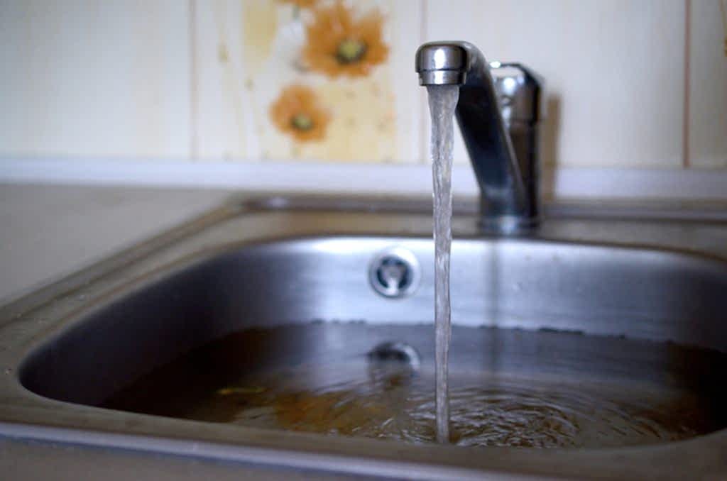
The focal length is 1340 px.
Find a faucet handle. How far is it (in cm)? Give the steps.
Pixel: (519, 91)
Endpoints: (500, 62), (537, 122)
Size in pixels = √((537 - 500)² + (122 - 62)²) = 70 px
True size ≈ 5.7 cm
Depth = focal length × true size / size in pixels = 1340 × 5.7 / 70 = 109.1 cm
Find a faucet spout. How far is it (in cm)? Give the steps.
Pixel: (490, 133)
Endpoints: (454, 41), (529, 229)
Size in pixels = √((529 - 454)² + (229 - 41)²) = 202 px
True size ≈ 15.6 cm
Depth = focal length × true size / size in pixels = 1340 × 15.6 / 202 = 103.5 cm
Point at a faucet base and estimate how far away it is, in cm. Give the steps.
Pixel: (509, 224)
Endpoints: (479, 224), (539, 224)
Size in pixels = 539 - 479 = 60 px
True size ≈ 5.0 cm
Depth = focal length × true size / size in pixels = 1340 × 5.0 / 60 = 111.7 cm
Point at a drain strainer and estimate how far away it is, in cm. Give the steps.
Pixel: (395, 272)
Endpoints: (368, 279), (419, 267)
Size in pixels = √((419 - 368)² + (279 - 267)²) = 52 px
True size ≈ 4.4 cm
Depth = focal length × true size / size in pixels = 1340 × 4.4 / 52 = 113.4 cm
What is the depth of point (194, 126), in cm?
133.3
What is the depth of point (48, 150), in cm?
138.6
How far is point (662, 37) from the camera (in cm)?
117.6
